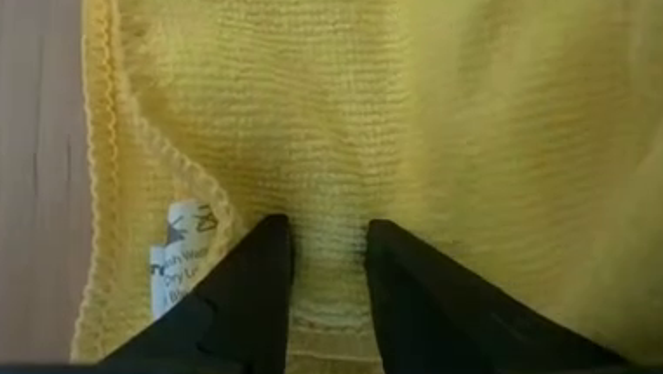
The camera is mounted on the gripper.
What's the camera depth reading for the surface at (46, 140) in cm? Format: JSON Answer: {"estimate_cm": 9.9}
Estimate depth: the surface at (107, 242). (Unit: cm) Format: JSON Answer: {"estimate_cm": 9.9}
distance camera the surface at (341, 195)
(Unit: cm) Format: JSON Answer: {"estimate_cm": 10.9}
